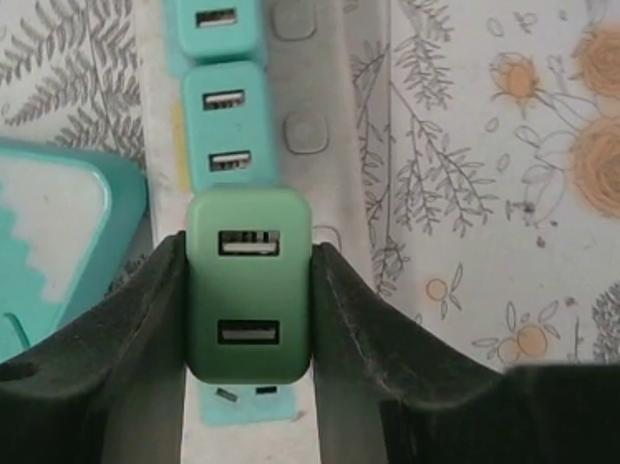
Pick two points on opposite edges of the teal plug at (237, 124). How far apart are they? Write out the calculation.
Physical size: about 2.5 cm
Edge pixels: (186, 131), (272, 121)
Size in pixels = sqrt((272 - 186)^2 + (131 - 121)^2) = 87 px
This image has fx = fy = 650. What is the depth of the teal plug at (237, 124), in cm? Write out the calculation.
Depth = focal length * physical size / size in pixels = 650 * 2.5 / 87 = 18.7 cm
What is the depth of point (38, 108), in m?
0.27
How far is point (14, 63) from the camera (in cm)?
27.5
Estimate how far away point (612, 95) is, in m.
0.26
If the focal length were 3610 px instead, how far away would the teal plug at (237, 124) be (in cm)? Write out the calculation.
Depth = focal length * physical size / size in pixels = 3610 * 2.5 / 87 = 103.7 cm
